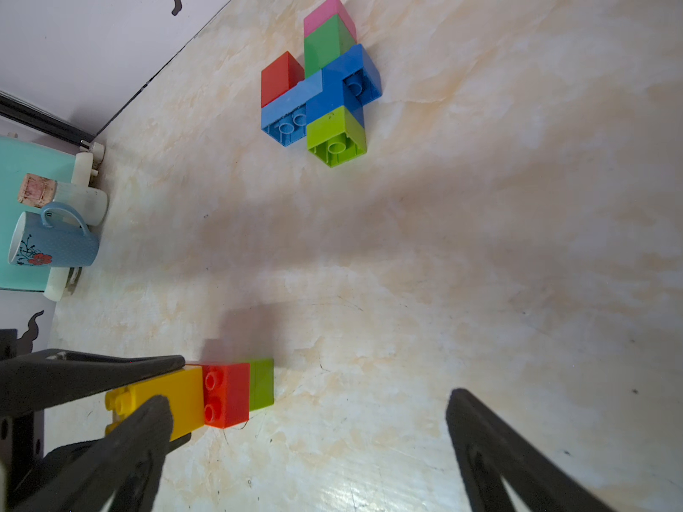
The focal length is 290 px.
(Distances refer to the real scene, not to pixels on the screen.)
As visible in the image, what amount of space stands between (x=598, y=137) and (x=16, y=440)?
0.323 m

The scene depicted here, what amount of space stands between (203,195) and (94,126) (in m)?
0.588

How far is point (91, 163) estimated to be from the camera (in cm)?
51.7

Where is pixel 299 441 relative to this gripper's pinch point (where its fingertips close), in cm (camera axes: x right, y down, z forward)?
(-1.9, 7.2, 10.4)

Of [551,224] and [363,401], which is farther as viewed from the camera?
[363,401]

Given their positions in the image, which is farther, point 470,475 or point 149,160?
point 149,160

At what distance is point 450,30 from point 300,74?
118mm

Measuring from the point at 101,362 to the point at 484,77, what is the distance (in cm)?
26.4

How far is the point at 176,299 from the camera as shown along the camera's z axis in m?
0.312

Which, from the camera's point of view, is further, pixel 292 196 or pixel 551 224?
pixel 292 196

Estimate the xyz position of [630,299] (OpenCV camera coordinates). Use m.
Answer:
(0.118, 0.016, 0.134)

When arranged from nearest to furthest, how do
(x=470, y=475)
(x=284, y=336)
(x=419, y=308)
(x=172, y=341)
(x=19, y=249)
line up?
(x=470, y=475)
(x=419, y=308)
(x=284, y=336)
(x=172, y=341)
(x=19, y=249)

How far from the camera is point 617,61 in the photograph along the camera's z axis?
0.488 ft

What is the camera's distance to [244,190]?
0.920ft

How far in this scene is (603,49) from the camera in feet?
0.500

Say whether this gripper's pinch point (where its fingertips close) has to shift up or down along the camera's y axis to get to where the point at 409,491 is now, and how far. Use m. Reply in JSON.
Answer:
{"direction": "down", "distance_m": 0.069}

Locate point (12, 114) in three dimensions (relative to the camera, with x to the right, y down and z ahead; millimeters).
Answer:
(-718, -288, 535)

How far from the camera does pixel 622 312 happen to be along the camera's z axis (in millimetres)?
134

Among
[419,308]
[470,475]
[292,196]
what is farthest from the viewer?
[292,196]

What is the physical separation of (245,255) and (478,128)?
0.204 meters

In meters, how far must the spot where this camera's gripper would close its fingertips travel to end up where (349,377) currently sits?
0.098

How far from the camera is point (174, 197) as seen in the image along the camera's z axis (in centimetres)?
35.8

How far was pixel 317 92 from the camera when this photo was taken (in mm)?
204

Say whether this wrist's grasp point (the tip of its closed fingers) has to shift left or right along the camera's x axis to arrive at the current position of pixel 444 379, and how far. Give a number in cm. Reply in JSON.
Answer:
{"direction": "right", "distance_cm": 6.4}

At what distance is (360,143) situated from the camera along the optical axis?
0.667 feet

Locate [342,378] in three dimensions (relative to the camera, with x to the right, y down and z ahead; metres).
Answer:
(-0.001, 0.075, 0.192)

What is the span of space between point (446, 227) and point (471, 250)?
0.71 inches
